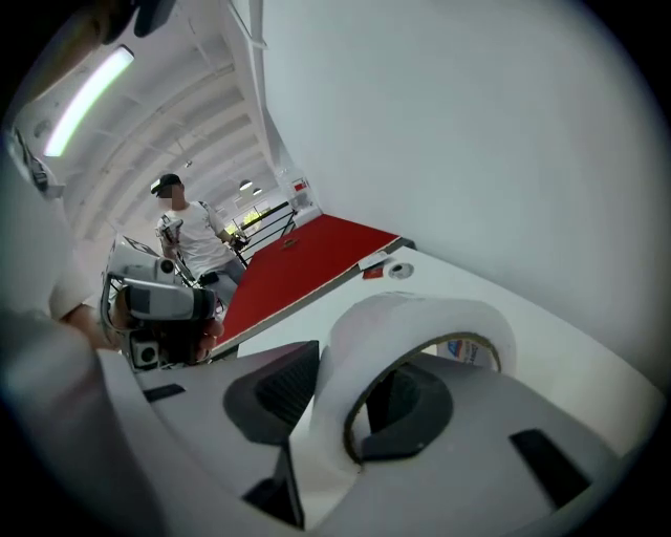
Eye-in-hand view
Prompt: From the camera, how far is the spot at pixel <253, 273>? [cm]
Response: The camera is 105.4 cm from the spot at pixel <253, 273>.

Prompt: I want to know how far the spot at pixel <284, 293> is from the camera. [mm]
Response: About 624 mm from the camera.

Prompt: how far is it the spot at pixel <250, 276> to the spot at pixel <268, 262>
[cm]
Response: Roughly 16.4 cm in a straight line.

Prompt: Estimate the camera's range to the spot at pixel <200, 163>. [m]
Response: About 3.296 m.

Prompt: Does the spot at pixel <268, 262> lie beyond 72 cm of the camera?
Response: Yes.

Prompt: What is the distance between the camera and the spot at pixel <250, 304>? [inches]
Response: It's roughly 26.4 in from the lens.

